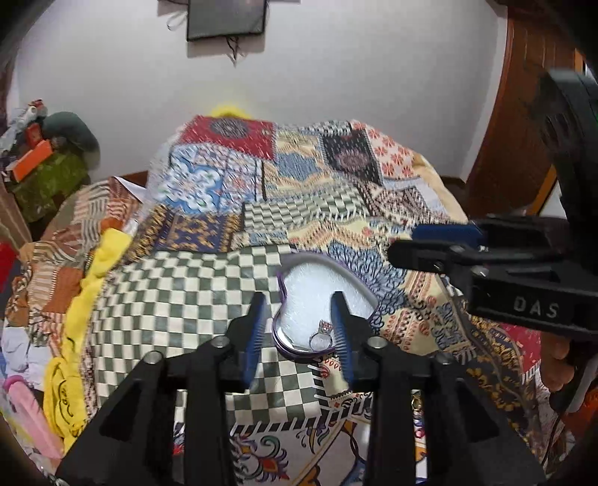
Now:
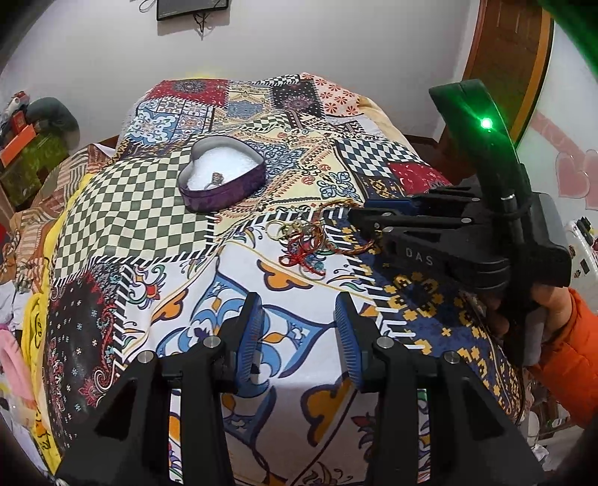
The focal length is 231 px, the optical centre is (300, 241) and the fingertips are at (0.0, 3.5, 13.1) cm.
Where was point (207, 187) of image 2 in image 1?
[312, 340]
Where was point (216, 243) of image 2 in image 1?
[334, 409]
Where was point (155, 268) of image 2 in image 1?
[265, 439]
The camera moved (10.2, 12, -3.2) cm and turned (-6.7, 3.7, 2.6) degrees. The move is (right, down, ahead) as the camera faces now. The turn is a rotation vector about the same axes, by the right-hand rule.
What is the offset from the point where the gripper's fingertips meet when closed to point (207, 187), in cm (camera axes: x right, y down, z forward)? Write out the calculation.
Same point in image 1: (312, 340)
Lens distortion: too large to triangulate
Depth by eye ≈ 23.1 cm
Right of the camera ≈ -10.0 cm
Down from the camera ≈ -5.8 cm
Offset = (right, down, depth) − fingertips = (-10.0, -5.8, 23.1) − (0.0, 3.5, 13.1) = (-10.0, -9.3, 10.0) cm
Would closing now pinch that exact spot? no
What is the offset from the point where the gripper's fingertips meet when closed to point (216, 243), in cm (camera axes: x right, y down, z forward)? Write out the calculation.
Same point in image 1: (334, 409)
Lens distortion: too large to triangulate
Depth by eye ≈ 20.4 cm
Right of the camera ≈ -7.8 cm
Down from the camera ≈ 0.2 cm
Offset = (right, down, depth) − fingertips = (-7.8, 0.2, 20.4) − (0.0, 3.5, 13.1) = (-7.8, -3.3, 7.3) cm
Would closing now pinch that exact spot? no
